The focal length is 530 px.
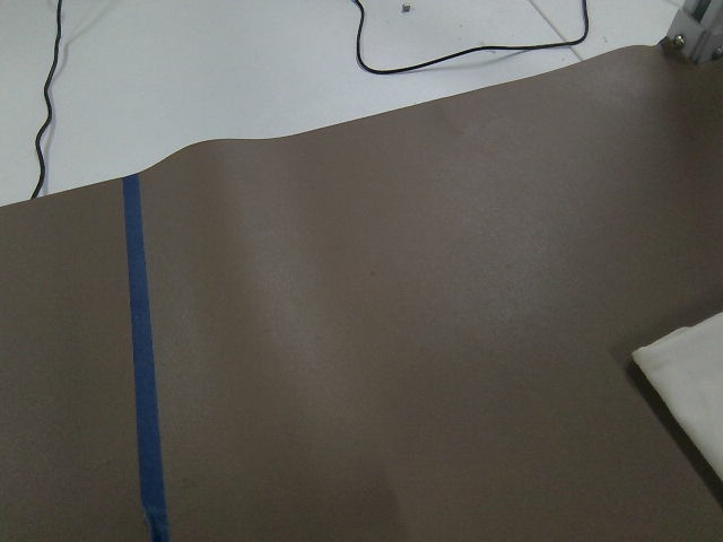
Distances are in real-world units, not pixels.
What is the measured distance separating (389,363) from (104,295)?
0.155 metres

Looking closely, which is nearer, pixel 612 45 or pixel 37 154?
pixel 37 154

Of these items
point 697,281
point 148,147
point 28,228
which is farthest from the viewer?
point 148,147

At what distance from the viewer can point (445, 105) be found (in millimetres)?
344

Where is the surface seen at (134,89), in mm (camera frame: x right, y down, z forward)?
(-233, -189, 538)

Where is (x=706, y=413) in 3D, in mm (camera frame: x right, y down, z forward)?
(148, 60, 225)

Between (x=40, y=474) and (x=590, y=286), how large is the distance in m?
0.272

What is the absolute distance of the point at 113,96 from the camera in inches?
21.06

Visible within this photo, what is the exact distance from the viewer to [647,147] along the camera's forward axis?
314 mm

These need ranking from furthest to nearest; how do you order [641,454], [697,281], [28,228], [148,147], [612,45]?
[612,45] > [148,147] > [28,228] > [697,281] > [641,454]

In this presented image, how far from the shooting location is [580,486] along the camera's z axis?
215 mm

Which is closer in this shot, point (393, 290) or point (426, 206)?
point (393, 290)

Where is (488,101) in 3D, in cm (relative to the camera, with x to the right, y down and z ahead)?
(8.3, -11.3, 34.3)

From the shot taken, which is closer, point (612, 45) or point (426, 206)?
point (426, 206)

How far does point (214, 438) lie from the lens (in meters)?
0.234

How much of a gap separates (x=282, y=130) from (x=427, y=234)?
0.849ft

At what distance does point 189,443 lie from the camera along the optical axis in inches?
9.21

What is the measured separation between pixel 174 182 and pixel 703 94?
1.110ft

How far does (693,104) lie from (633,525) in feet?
0.861

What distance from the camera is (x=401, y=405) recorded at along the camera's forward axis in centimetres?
23.8

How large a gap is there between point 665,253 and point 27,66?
641mm

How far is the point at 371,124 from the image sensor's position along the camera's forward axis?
0.338 metres

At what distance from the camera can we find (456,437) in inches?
9.00
